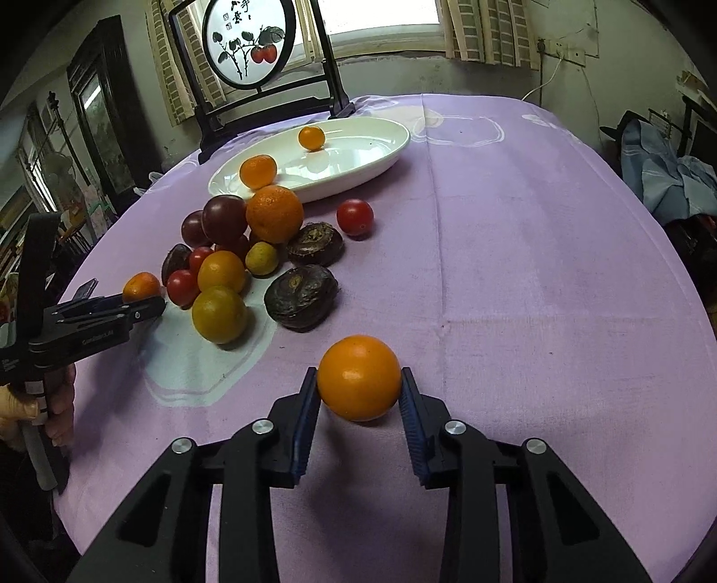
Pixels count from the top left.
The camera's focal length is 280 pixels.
<question>For the yellow fruit at <220, 314> to have a larger x coordinate than the orange at <359, 371>, which way must the x-axis increase across the image: right or left?</question>
<answer>left</answer>
<question>If a sensor reports each object's distance from the lens in meters, which reading would be higher, the orange at <359, 371> or the yellow fruit at <220, 314>?</question>
<answer>the yellow fruit</answer>
<question>If the image were flipped left-to-right, on which side of the yellow fruit at <220, 314> would the orange at <359, 371> be, left or right?</question>
<answer>left</answer>
